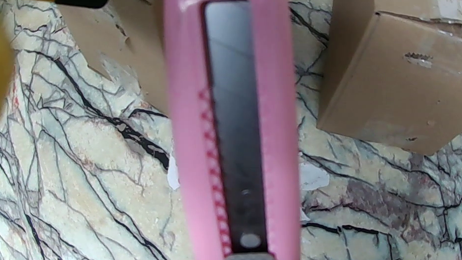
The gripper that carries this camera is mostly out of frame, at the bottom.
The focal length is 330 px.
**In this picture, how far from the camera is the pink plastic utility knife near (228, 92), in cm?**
6.4

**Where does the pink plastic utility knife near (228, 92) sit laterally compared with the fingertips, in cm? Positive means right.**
-0.7

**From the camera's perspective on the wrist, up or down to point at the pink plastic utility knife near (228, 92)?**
up

